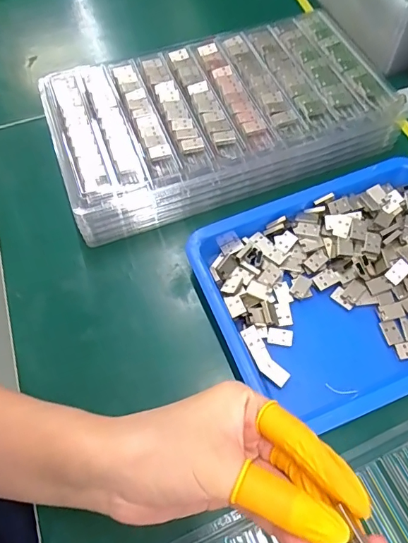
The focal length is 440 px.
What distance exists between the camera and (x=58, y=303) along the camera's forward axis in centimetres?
35.6

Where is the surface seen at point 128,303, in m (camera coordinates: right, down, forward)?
(-0.061, 0.026, 0.358)

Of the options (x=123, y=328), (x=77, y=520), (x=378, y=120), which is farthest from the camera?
(x=378, y=120)

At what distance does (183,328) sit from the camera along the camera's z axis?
0.342 m

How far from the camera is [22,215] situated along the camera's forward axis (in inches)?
15.74

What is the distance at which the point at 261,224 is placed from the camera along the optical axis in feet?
1.195

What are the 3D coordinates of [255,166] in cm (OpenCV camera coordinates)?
(4.4, -8.9, 37.5)

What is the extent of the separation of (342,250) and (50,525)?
28.1 cm

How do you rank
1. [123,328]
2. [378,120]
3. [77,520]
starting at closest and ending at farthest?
[77,520] < [123,328] < [378,120]

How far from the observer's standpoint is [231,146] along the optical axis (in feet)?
1.221

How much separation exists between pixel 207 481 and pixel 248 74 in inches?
13.67

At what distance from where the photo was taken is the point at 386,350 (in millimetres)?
323

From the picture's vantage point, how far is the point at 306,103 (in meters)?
0.388

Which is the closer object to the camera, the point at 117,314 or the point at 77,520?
the point at 77,520

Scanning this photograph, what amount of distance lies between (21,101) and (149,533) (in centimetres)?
45.1

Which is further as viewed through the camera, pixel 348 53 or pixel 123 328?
pixel 348 53

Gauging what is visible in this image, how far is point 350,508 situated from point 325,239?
210 mm

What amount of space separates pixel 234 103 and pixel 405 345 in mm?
246

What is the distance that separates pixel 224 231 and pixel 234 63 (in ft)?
0.566

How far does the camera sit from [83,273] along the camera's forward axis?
1.206 feet

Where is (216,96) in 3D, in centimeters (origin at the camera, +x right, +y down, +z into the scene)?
(1.1, -15.7, 39.5)

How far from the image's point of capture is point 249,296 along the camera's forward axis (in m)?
0.339

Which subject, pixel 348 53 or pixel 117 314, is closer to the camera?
pixel 117 314
